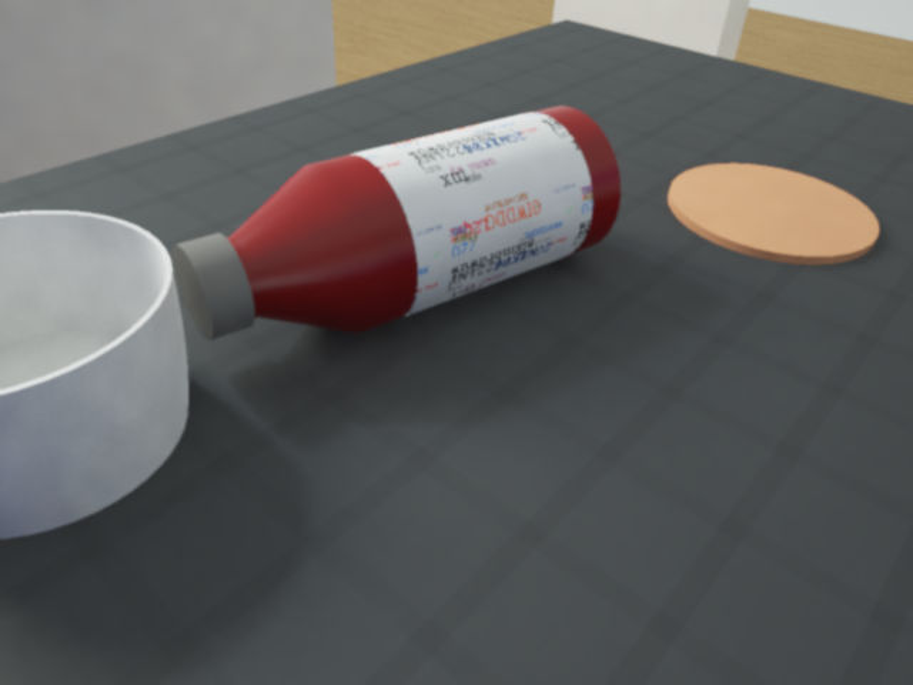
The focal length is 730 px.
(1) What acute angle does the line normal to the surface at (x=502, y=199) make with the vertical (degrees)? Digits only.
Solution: 56
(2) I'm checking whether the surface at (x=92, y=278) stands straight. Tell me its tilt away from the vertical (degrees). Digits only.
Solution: 4
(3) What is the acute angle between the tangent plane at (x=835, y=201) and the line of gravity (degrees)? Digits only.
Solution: 90
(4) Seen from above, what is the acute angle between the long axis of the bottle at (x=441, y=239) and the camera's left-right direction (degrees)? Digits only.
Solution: 36
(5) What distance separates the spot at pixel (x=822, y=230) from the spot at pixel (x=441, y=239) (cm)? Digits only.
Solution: 19
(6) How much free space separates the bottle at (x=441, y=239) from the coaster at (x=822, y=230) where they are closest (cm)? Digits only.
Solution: 6
